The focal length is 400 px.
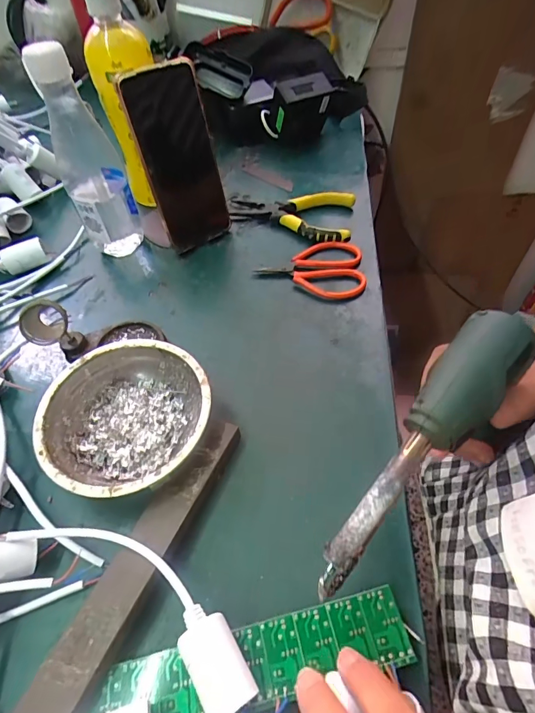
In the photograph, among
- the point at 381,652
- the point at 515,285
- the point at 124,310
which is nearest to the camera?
the point at 381,652

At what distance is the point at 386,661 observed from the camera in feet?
0.747

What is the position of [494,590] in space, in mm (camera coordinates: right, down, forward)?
(119, 122, 211)

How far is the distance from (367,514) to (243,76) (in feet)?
1.759

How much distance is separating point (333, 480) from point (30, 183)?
50.3cm

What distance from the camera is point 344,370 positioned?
363mm

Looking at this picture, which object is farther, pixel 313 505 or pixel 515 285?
pixel 515 285

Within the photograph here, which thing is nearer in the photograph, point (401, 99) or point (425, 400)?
point (425, 400)

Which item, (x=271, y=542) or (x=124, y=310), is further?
(x=124, y=310)

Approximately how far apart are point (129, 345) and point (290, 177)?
31.6cm

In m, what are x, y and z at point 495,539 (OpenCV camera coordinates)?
(0.125, 0.101, 0.223)

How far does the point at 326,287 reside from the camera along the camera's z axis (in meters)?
0.416

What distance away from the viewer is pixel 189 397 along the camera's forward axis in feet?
1.116

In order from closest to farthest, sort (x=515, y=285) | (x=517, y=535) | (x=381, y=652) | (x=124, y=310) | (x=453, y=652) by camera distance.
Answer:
(x=517, y=535) < (x=381, y=652) < (x=453, y=652) < (x=124, y=310) < (x=515, y=285)

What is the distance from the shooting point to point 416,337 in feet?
3.677

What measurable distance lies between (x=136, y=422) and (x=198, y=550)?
0.108 metres

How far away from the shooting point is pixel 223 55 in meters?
0.522

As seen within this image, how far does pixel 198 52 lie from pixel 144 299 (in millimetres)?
357

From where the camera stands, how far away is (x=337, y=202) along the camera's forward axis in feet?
1.575

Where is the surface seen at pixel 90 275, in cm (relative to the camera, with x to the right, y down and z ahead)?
(-19.5, -8.8, 44.5)

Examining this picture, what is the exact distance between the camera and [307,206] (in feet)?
1.581

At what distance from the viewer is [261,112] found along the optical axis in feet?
1.727

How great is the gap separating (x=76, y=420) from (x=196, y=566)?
0.155 meters
